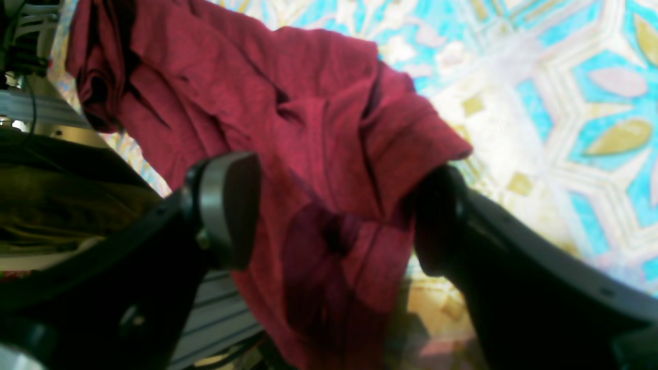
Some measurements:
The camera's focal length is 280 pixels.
By my estimate, point (655, 103) is 8.3 centimetres from the camera.
